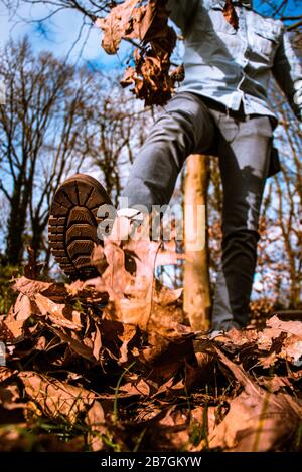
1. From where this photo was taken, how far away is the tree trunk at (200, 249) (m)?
3.652 meters.
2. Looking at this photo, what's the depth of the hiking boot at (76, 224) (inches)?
58.5 inches.
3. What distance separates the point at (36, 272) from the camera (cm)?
137.8 centimeters.
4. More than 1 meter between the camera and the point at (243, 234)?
Yes.
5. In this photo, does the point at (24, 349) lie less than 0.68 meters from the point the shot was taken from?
No.
